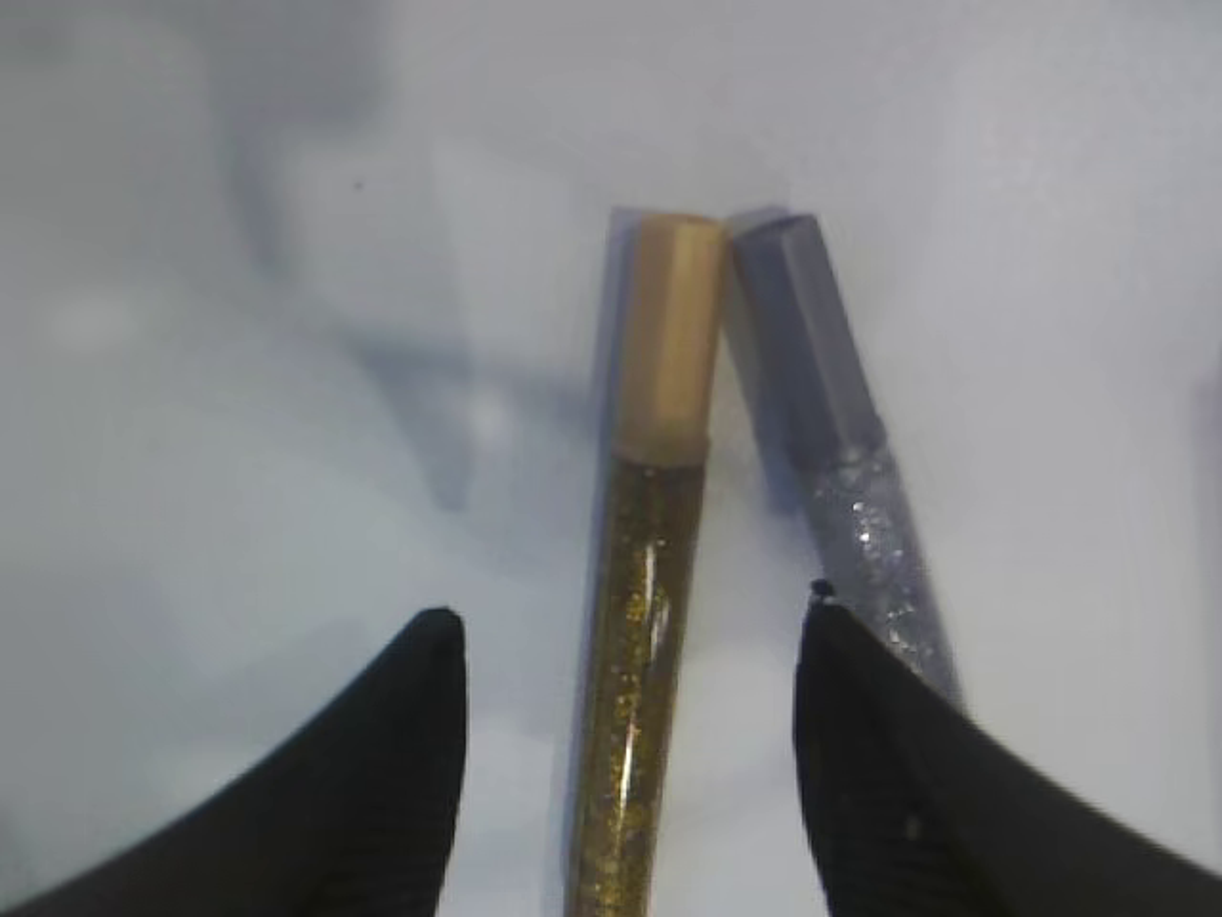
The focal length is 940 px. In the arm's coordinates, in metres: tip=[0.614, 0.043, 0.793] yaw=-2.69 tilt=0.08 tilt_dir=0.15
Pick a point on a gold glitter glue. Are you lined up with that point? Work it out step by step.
Gold glitter glue: at (650, 572)
Going straight down, the gripper lands at: (637, 614)
Gap right in the picture ≈ 0.001 m
Gap up in the picture ≈ 0.007 m
Picture right, in the arm's axes = (cos(yaw), sin(yaw)) = (cos(-2.69), sin(-2.69)) = (-0.900, -0.436)
Picture up, in the arm's axes = (-sin(yaw), cos(yaw)) = (0.436, -0.900)
Move = gap right × picture right + gap up × picture up = 0.001 × (-0.900, -0.436) + 0.007 × (0.436, -0.900) = (0.002, -0.007) m
New position = tip + move = (0.614, 0.043) + (0.002, -0.007) = (0.616, 0.036) m
Length of the move = √(0.002² + (-0.007)²) = 0.007 m
Lined up (within 0.02 m)? 0.007 < 0.02, so yes
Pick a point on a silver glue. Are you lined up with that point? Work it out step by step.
Silver glue: at (823, 411)
Going straight down, the gripper lands at: (637, 614)
Gap right in the picture ≈ 0.025 m
Gap up in the picture ≈ 0.030 m
Picture right, in the arm's axes = (cos(yaw), sin(yaw)) = (cos(-2.69), sin(-2.69)) = (-0.900, -0.436)
Picture up, in the arm's axes = (-sin(yaw), cos(yaw)) = (0.436, -0.900)
Move = gap right × picture right + gap up × picture up = 0.025 × (-0.900, -0.436) + 0.030 × (0.436, -0.900) = (-0.009, -0.038) m
New position = tip + move = (0.614, 0.043) + (-0.009, -0.038) = (0.605, 0.005) m
Length of the move = √((-0.009)² + (-0.038)²) = 0.039 m
Lined up (within 0.02 m)? 0.039 ≥ 0.02, so no
